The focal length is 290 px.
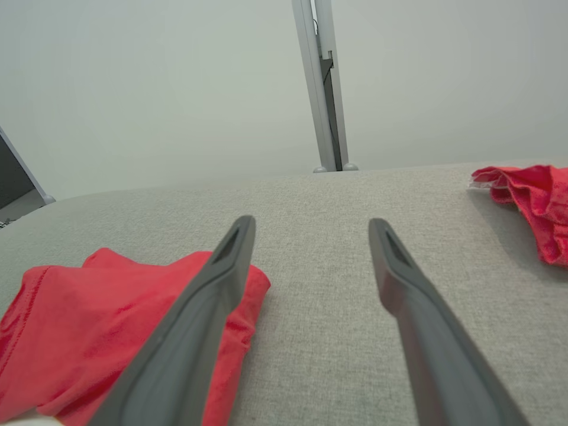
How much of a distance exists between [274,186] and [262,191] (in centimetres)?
2.2

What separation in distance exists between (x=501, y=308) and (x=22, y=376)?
0.314 metres

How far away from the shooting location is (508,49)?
508mm

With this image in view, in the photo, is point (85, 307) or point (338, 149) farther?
point (338, 149)

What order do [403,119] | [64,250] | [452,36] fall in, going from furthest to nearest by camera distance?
1. [403,119]
2. [452,36]
3. [64,250]

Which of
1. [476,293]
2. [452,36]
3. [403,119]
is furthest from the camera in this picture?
[403,119]

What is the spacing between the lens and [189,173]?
0.854m

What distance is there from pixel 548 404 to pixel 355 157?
0.632 m

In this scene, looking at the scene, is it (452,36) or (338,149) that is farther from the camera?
(338,149)

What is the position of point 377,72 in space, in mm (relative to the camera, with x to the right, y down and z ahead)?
(199, -301, 599)

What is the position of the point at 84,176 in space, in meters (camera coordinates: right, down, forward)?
(-0.622, -0.117, 0.966)

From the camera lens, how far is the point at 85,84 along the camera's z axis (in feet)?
2.593

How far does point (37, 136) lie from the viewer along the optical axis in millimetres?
925

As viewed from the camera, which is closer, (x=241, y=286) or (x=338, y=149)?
(x=241, y=286)

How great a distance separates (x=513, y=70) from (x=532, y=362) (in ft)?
2.026

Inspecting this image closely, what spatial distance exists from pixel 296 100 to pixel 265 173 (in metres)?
0.208

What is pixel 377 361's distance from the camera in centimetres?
17.0

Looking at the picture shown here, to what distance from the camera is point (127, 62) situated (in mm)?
731

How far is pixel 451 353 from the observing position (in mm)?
59

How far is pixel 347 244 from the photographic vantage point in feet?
0.872

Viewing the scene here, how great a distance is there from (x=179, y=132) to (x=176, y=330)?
80.6 cm

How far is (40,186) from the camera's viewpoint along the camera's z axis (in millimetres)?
1036

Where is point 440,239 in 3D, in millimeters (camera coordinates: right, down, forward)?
(137, 23, 241)
